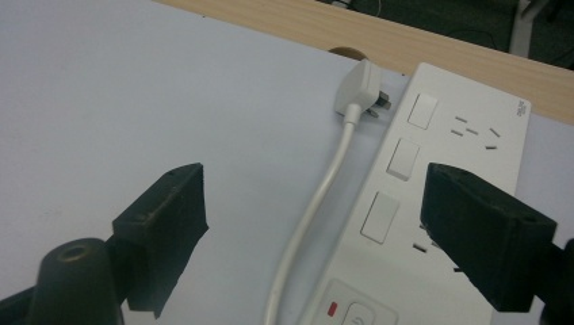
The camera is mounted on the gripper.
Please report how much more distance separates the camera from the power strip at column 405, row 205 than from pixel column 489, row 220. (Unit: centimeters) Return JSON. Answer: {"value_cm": 10.6}
